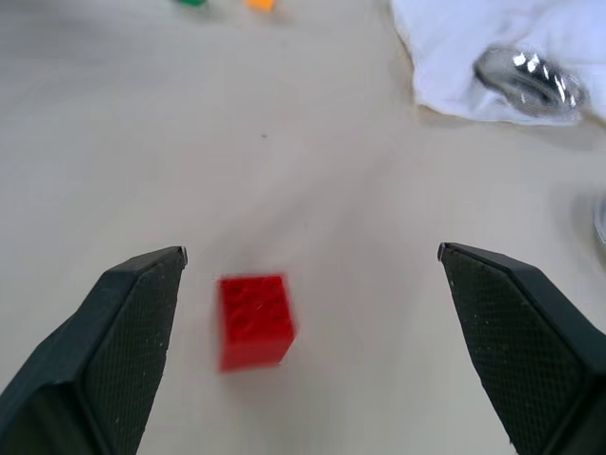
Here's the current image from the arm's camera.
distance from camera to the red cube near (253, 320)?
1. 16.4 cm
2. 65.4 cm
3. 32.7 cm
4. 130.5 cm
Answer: 1
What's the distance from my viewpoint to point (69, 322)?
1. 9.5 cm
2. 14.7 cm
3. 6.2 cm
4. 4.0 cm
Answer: 3
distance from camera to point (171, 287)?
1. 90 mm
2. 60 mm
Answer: 1
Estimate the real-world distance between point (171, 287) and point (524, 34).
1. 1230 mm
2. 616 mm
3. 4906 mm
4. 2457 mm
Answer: 2
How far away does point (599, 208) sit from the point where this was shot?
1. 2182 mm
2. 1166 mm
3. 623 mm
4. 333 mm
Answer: 4
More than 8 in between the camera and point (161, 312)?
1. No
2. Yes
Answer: 1
